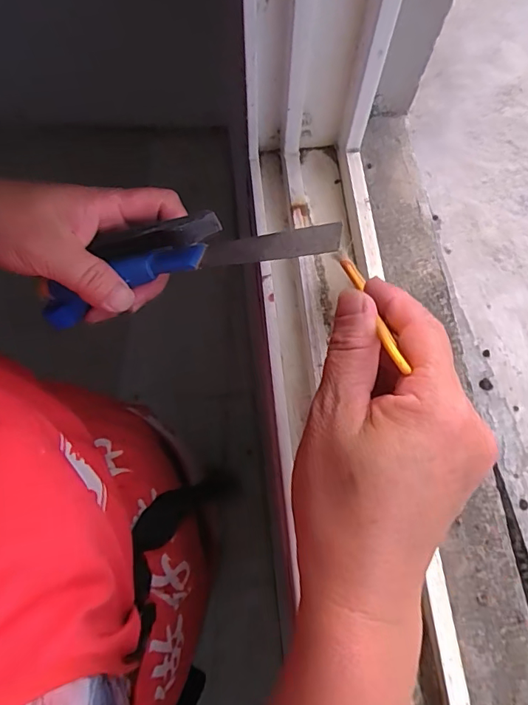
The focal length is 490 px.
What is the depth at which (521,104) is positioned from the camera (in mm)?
2392

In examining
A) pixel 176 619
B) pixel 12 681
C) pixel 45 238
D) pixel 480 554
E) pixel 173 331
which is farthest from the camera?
pixel 173 331

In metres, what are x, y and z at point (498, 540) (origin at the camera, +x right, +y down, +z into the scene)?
(0.139, 0.110, 0.304)

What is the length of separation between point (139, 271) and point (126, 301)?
0.72 inches

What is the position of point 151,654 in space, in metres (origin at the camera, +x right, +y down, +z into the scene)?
(-0.083, 0.218, 0.375)

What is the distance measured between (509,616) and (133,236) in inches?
11.79

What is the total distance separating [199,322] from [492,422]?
148.4cm

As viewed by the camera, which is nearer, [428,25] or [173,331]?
[428,25]

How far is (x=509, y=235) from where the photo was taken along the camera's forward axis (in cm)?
231.9

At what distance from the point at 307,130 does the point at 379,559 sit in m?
0.289

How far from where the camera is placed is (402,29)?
0.307 meters

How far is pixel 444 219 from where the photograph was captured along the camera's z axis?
239.6cm

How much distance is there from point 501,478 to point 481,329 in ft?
2.119

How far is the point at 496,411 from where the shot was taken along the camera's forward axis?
2.119 meters

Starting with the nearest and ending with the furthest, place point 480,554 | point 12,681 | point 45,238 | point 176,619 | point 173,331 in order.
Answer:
1. point 12,681
2. point 45,238
3. point 480,554
4. point 176,619
5. point 173,331

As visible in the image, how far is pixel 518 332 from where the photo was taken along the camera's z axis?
2.221m

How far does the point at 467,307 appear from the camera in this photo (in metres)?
2.274

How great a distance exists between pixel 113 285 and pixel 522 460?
2.172 meters

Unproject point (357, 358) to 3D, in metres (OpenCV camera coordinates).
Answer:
(0.037, 0.002, 0.199)

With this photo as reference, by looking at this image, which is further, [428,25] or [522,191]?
[522,191]

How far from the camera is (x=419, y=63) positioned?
1.102ft

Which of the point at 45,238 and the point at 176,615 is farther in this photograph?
the point at 176,615

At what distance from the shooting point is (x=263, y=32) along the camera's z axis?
262mm
